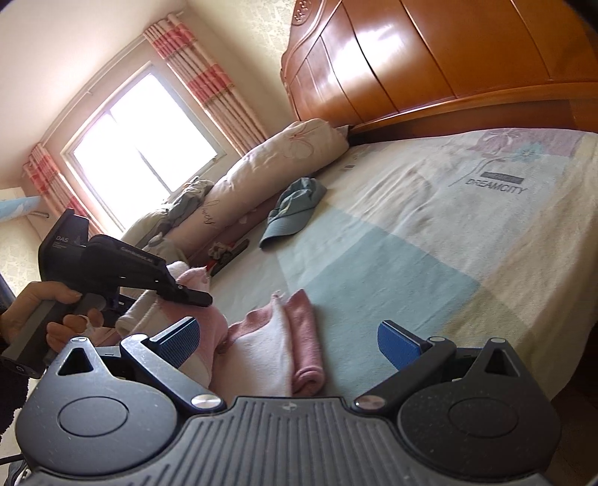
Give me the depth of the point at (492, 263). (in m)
The camera is 0.205 m from the point at (492, 263).
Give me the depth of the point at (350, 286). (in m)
The camera is 0.343 m from the point at (350, 286).
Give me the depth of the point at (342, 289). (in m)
The camera is 0.349 m from the point at (342, 289).
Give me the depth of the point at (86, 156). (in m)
The camera is 2.340 m from the point at (86, 156).
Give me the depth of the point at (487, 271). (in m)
The camera is 0.205 m from the point at (487, 271).
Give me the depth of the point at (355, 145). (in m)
The camera is 1.058 m from the point at (355, 145).
